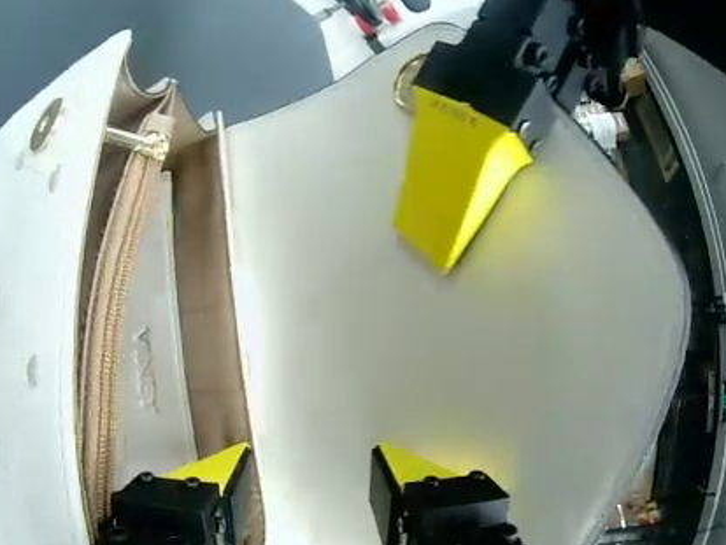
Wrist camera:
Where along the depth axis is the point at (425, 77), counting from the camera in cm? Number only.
7.6
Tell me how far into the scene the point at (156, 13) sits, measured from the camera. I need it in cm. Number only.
26.1
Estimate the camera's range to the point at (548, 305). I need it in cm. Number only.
8.6
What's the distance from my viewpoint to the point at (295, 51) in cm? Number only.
46.8
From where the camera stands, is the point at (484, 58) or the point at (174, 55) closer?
point at (484, 58)
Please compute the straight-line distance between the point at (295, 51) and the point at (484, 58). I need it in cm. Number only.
49.7
